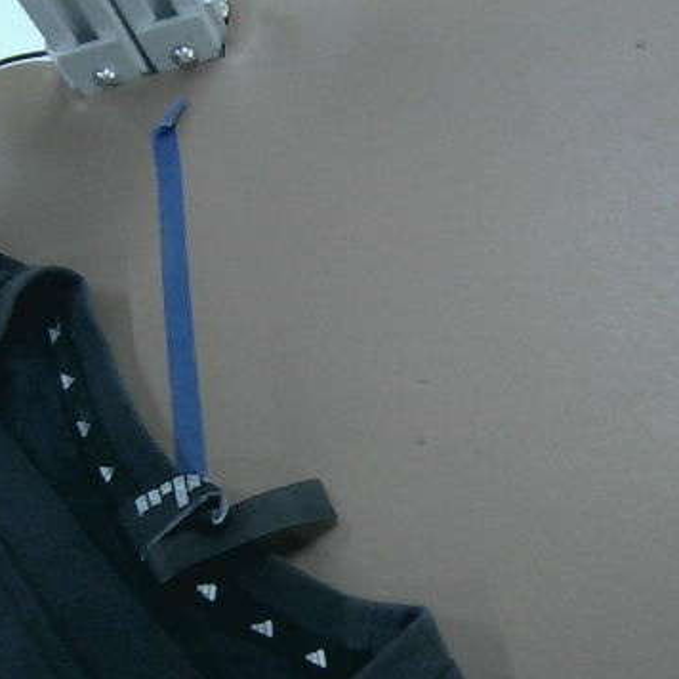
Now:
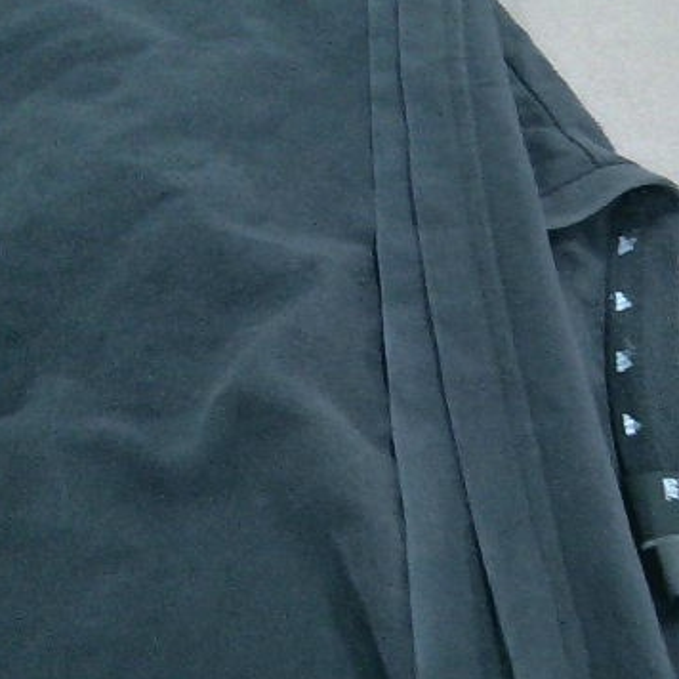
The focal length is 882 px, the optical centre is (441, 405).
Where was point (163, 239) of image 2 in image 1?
out of view
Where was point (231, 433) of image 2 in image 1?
out of view
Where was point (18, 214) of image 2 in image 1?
out of view
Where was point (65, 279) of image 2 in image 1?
out of view
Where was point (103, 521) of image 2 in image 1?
out of view
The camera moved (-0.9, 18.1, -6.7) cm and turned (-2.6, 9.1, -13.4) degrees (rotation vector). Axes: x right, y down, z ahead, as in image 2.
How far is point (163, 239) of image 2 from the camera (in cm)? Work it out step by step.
Match in image 1: out of view, so can't triangulate
Estimated depth ≈ 26.5 cm
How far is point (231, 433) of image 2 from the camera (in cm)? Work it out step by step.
Match in image 1: out of view, so can't triangulate
Estimated depth ≈ 24.3 cm
